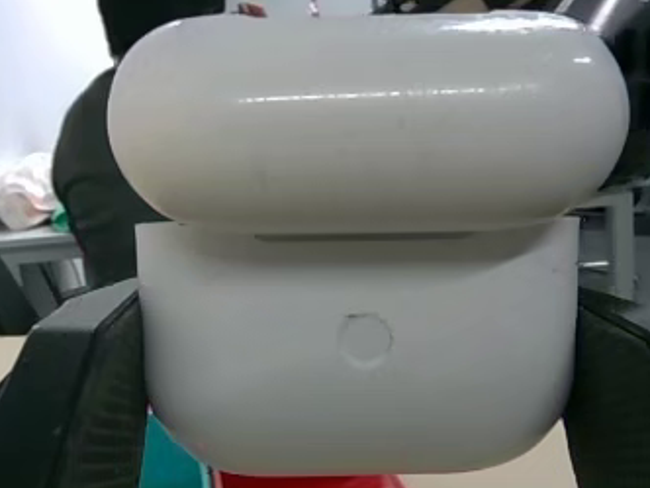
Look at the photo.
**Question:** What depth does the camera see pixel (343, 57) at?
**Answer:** Roughly 78mm.

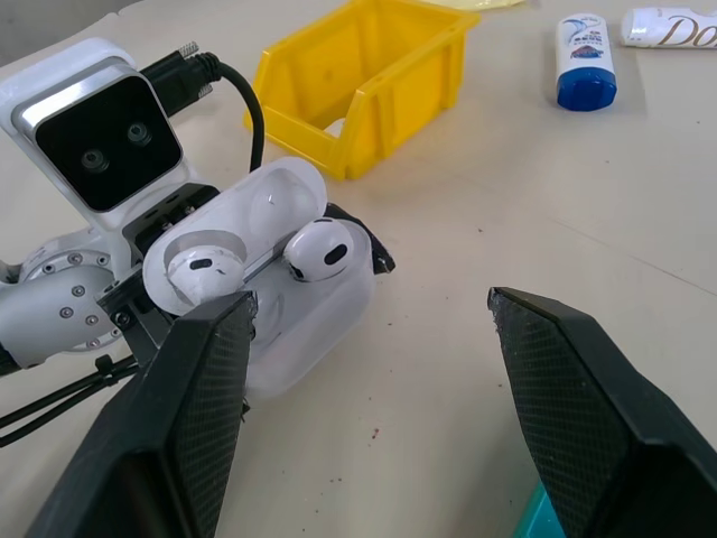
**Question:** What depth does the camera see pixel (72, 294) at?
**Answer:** Roughly 213mm.

